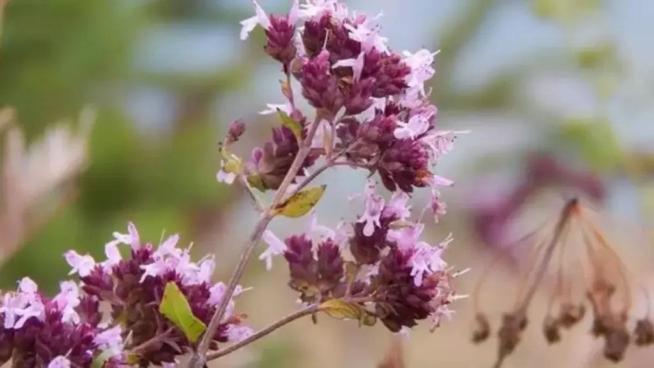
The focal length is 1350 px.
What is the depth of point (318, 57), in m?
0.171
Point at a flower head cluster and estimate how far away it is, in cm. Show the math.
Position in the image: (372, 264)
Edge pixels: (264, 239), (460, 296)
Span in pixels = sqrt((460 - 264)^2 + (296 - 239)^2) = 204 px
Real span: about 2.6 cm
Depth = focal length * real span / span in pixels = 1350 * 2.6 / 204 = 17.2 cm
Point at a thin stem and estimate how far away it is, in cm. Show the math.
Position in the image: (548, 253)
Edge pixels: (520, 314), (575, 199)
Span in pixels = sqrt((575 - 520)^2 + (314 - 199)^2) = 127 px
Real span: about 2.2 cm
Depth = focal length * real span / span in pixels = 1350 * 2.2 / 127 = 23.4 cm
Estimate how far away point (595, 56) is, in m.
0.335
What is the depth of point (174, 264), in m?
0.173
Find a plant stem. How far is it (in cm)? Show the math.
Position in the image: (263, 332)
Edge pixels: (207, 361), (317, 306)
Span in pixels = sqrt((317 - 207)^2 + (361 - 306)^2) = 123 px
Real span: about 1.5 cm
Depth = focal length * real span / span in pixels = 1350 * 1.5 / 123 = 16.5 cm
